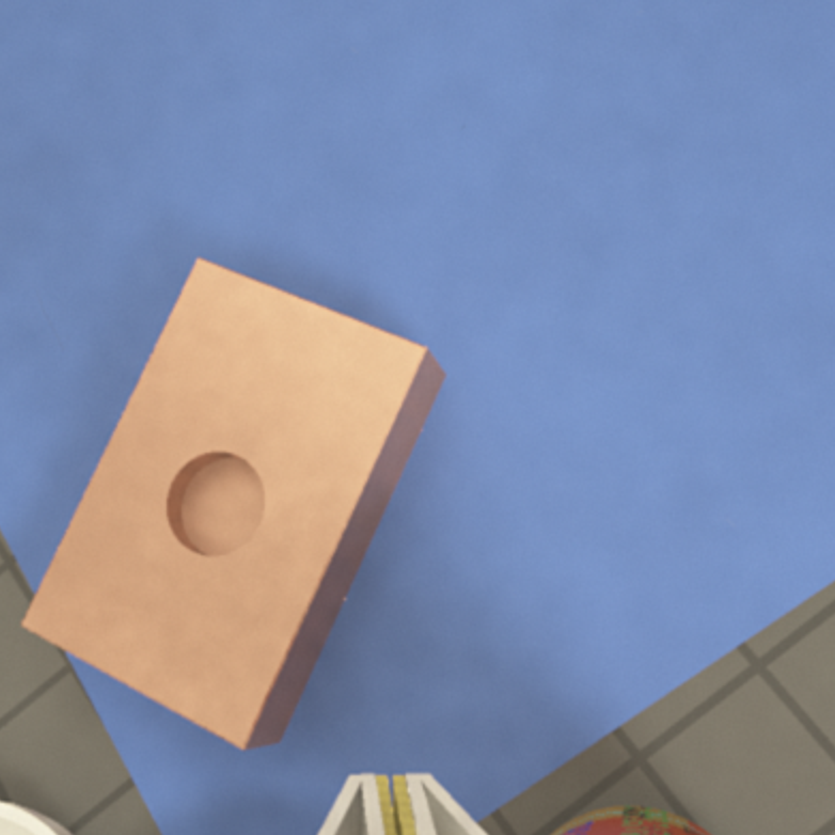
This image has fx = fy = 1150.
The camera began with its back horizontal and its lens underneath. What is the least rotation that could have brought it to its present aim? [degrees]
about 16°
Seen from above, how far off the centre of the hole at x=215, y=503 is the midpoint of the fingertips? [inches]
about 3in
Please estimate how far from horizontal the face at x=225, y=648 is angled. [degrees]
about 0°
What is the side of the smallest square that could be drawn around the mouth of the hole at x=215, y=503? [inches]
about 1in
